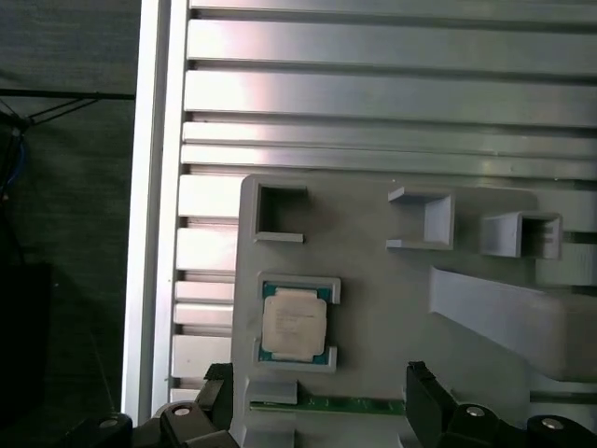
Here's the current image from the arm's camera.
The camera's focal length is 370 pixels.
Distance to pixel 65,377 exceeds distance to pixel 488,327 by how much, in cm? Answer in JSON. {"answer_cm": 91.6}
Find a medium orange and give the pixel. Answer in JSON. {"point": null}
